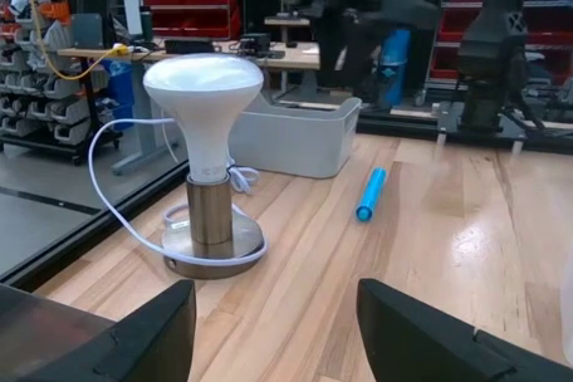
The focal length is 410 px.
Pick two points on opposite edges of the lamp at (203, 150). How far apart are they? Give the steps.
Physical size ≈ 18.5 cm
Endpoints: (203, 54), (203, 277)
Size in pixels = 277 - 54 = 223 px
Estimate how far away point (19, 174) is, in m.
2.92
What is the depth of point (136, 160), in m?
2.99
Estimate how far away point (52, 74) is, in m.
2.76
